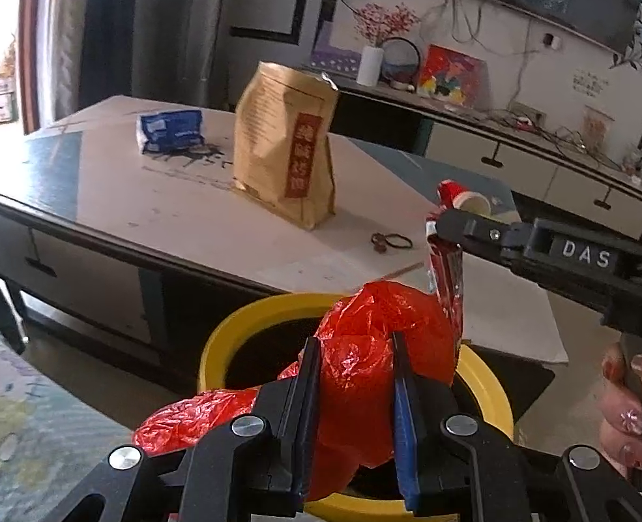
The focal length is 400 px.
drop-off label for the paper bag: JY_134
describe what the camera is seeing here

A gripper holds a crumpled red plastic bag over a yellow-rimmed bin, beside a table with a brown paper bag, a blue packet and scissors.

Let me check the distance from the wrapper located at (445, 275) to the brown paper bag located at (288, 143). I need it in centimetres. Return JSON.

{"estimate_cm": 44.6}

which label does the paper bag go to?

JY_134

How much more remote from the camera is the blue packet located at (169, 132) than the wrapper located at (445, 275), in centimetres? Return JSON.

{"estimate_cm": 63.2}

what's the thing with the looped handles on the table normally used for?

cutting things like paper

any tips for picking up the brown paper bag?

Grip it gently and keep it upright so it doesn't crush or spill.

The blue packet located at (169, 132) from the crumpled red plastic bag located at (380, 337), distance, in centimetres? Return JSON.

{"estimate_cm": 88.8}

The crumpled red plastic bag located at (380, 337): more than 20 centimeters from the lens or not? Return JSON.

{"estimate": false}

